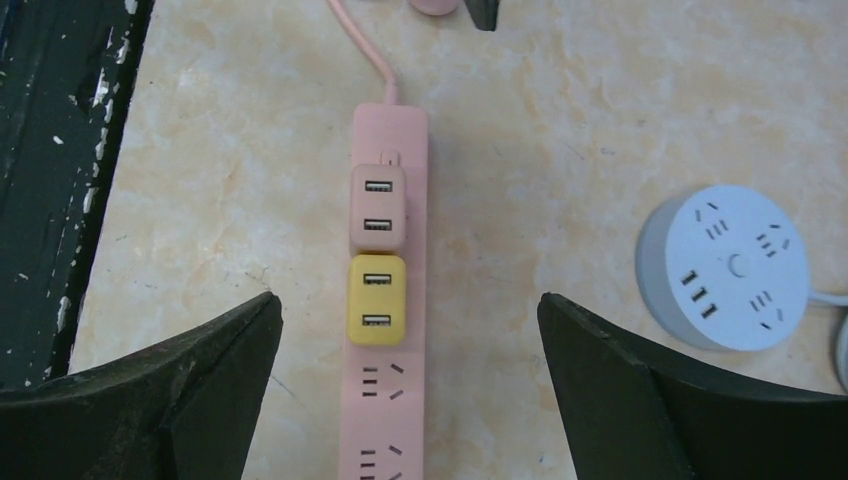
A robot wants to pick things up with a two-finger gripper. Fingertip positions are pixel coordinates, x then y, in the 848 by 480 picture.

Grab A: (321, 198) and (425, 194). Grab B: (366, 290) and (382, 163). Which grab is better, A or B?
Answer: A

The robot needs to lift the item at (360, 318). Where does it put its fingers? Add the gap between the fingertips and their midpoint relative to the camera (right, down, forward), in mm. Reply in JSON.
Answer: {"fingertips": [[327, 258], [419, 260]], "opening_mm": 47, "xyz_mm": [-26, 9, 221]}

